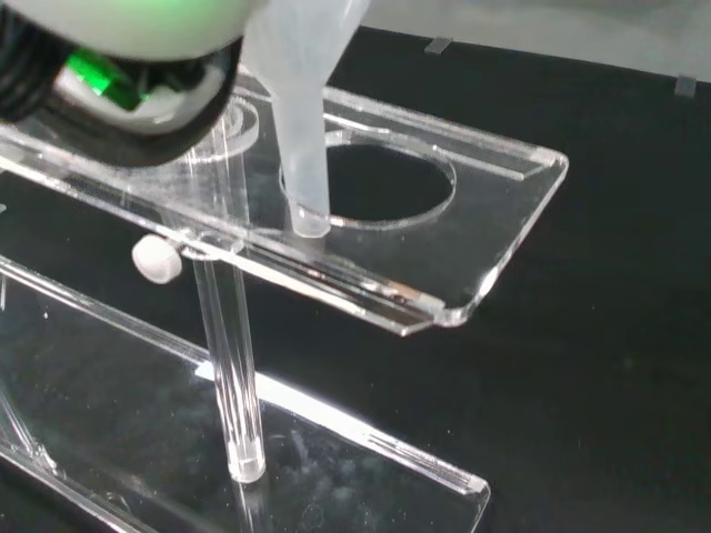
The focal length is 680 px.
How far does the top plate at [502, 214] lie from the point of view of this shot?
The distance between the lens and the top plate at [502, 214] is 16.4 centimetres.
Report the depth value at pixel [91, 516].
The range from the camera to pixel [91, 516] is 29.8 centimetres.
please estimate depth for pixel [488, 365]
As far as I can tell, pixel [488, 365] is 37.2 centimetres from the camera.
